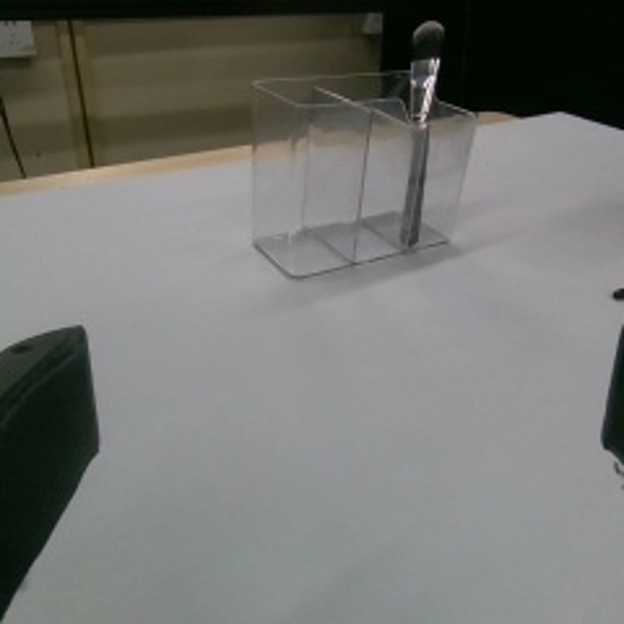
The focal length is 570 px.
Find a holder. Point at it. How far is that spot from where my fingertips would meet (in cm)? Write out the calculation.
Where the fingertips would meet: pixel (342, 350), depth ~ 11.4 cm
Holder: pixel (344, 214), depth ~ 32.4 cm
Forward = object depth - fingertip depth = 32.4 - 11.4 = 21.0 cm
Right of the fingertips ~ 1.9 cm
Down from the fingertips ~ -6.4 cm
Total distance = sqrt(forward**2 + right**2 + down**2) = sqrt(21.0**2 + 1.9**2 + (-6.4)**2) = 22.0 cm
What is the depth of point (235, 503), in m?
0.203
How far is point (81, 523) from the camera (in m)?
0.193
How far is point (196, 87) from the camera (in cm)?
157.1
